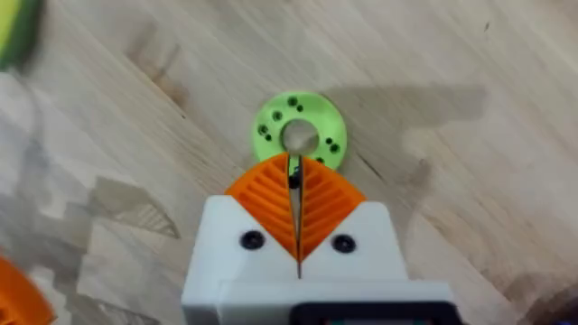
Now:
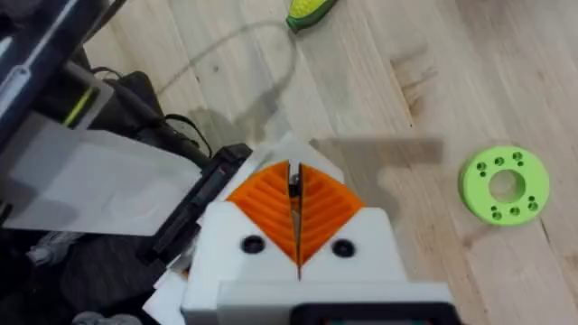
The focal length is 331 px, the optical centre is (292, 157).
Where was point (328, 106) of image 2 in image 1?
[92, 134]
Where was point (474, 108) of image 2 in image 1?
[236, 67]
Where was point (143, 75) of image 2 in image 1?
out of view
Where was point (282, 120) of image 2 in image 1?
[58, 172]
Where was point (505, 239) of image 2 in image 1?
hidden
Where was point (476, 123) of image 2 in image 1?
[246, 82]
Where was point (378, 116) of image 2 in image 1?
[146, 122]
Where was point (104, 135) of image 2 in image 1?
out of view
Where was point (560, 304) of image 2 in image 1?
[423, 234]
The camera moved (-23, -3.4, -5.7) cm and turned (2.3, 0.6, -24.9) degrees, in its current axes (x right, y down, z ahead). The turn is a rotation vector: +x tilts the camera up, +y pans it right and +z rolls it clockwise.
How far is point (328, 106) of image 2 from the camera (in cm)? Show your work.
Match in image 1: (92, 134)
Lens distortion: small
Corrected for the turn = (92, 134) rotated by (-2.3, -0.6, 24.9) degrees = (114, 64)
Parallax in x = 114 − 328 = -214 px
Pixels from centre = 114 − 292 = -178 px
Depth = (focal length × move right − pixels from centre × move ahead) ÷ parallax = (331 × (-23) − (-178) × (-5.7)) ÷ (-214) = (-7613 − 1014.6) ÷ (-214) = -8627.6 ÷ (-214) = 40.3 cm
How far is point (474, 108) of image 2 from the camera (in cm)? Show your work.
Match in image 1: (236, 67)
Lens distortion: small
Corrected for the turn = (236, 67) rotated by (-2.3, -0.6, 24.9) degrees = (273, 65)
Parallax in x = 273 − 474 = -201 px
Pixels from centre = 273 − 292 = -19 px
Depth = (focal length × move right − pixels from centre × move ahead) ÷ parallax = (331 × (-23) − (-19) × (-5.7)) ÷ (-201) = (-7613 − 108.3) ÷ (-201) = -7721.3 ÷ (-201) = 38.4 cm
